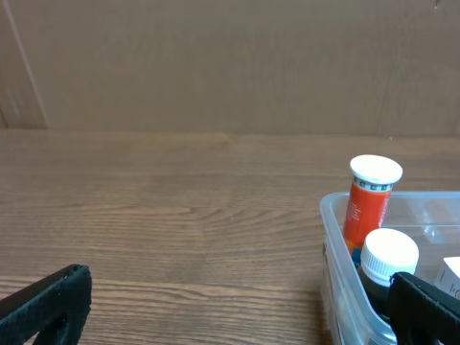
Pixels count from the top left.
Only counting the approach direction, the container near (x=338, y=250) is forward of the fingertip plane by 89 millimeters.
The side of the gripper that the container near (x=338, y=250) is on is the right.
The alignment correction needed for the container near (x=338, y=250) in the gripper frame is 65 millimeters to the right and 62 millimeters down.
